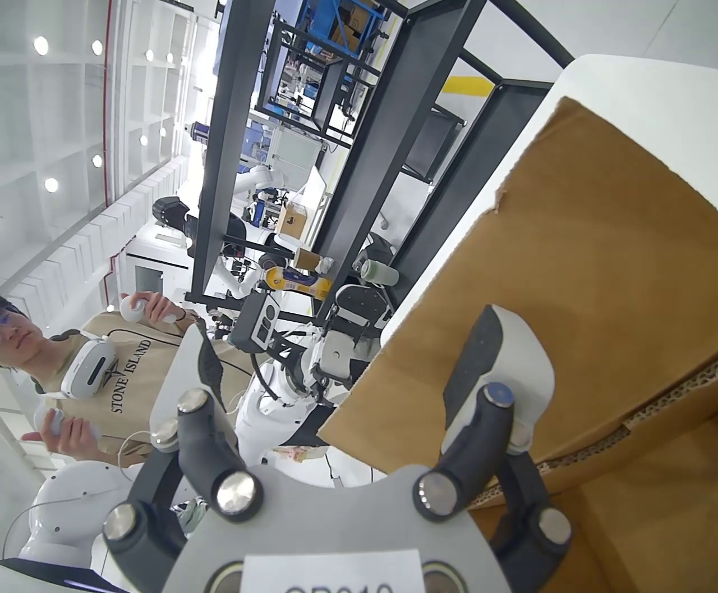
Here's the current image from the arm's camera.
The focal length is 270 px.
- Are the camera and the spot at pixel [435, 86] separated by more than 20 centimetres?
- Yes
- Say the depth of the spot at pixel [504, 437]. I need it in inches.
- Roughly 2.6 inches
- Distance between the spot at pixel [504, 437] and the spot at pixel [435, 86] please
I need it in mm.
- Roughly 587 millimetres
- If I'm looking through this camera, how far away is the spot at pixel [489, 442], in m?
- Roughly 0.065 metres
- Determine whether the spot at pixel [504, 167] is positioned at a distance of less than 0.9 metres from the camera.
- Yes
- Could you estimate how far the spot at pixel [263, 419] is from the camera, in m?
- Roughly 0.429 metres
